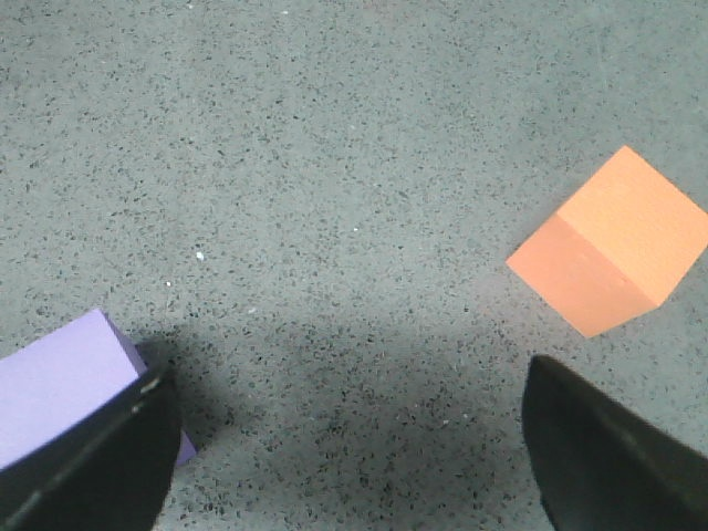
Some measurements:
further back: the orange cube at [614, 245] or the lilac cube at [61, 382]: The orange cube.
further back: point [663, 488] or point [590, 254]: Point [590, 254].
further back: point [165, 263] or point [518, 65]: Point [518, 65].
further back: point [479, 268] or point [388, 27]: Point [388, 27].
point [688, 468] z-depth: 73 millimeters.
